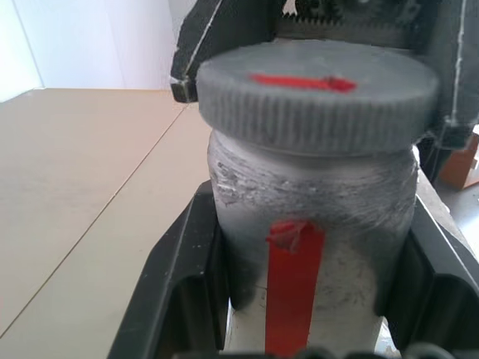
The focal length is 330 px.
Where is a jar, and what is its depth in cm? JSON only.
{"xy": [312, 236], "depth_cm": 5.7}
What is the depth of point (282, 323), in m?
0.069
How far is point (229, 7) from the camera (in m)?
0.071
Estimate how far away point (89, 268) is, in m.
0.290
